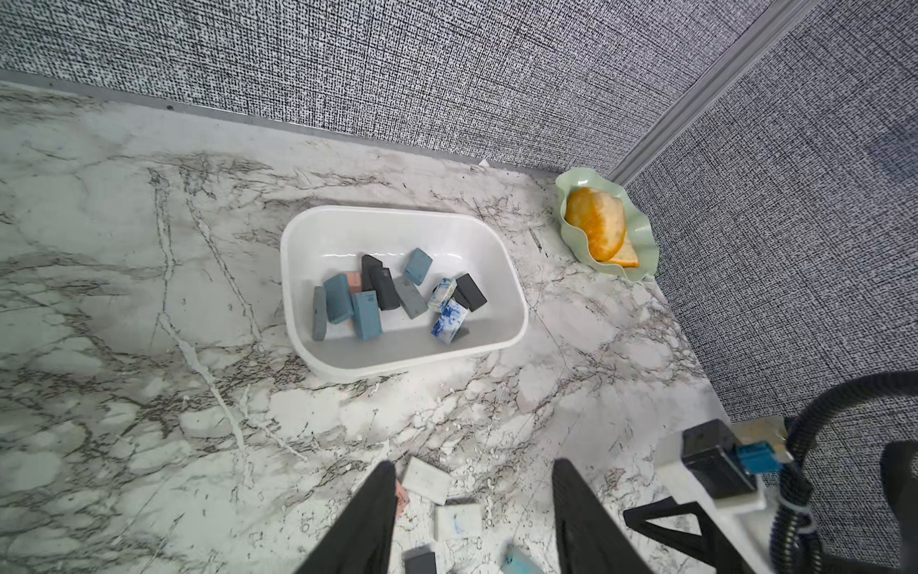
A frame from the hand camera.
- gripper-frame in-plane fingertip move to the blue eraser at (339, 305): 12.7 centimetres left and 6.7 centimetres down
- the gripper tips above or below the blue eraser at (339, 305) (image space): below
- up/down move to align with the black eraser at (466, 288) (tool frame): 9.2 centimetres down
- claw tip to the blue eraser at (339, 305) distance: 25.8 centimetres
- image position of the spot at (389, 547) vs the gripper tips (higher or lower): lower
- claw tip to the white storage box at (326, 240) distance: 30.1 centimetres
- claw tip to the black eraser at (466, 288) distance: 31.6 centimetres
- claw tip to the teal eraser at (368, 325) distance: 24.7 centimetres
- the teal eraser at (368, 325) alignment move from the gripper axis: 10.0 centimetres left and 8.5 centimetres down
